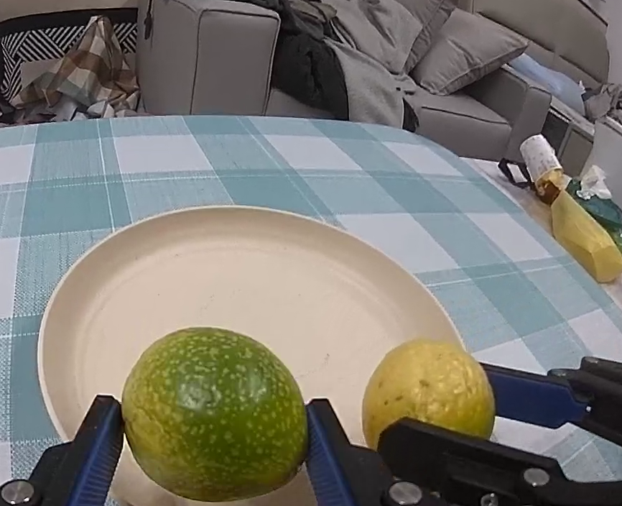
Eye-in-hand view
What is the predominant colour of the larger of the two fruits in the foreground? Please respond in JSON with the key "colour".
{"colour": "green"}
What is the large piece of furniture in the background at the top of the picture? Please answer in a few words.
A sofa
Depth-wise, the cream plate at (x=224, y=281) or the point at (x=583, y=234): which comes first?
cream plate
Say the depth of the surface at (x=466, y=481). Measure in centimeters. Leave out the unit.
9.8
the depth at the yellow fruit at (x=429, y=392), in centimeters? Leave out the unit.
12.6
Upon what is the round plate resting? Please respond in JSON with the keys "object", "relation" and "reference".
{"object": "plate", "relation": "on", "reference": "checked tablecloth"}
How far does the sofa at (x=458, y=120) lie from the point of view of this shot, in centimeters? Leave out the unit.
129.2
